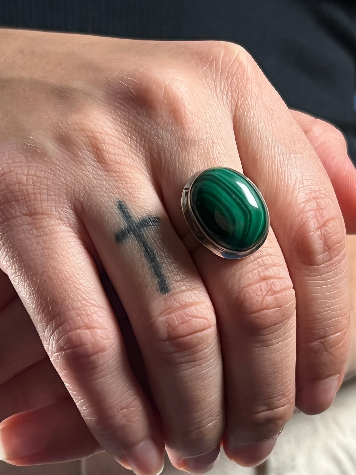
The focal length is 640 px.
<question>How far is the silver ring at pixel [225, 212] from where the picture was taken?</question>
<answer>16 centimetres, roughly.</answer>
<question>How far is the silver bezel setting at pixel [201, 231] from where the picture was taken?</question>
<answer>16 centimetres, roughly.</answer>
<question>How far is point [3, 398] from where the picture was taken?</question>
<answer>19 centimetres, roughly.</answer>
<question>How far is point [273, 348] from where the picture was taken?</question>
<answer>16 centimetres, roughly.</answer>
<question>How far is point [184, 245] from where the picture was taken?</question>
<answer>16 centimetres, roughly.</answer>
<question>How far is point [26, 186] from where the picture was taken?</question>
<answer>16 centimetres, roughly.</answer>
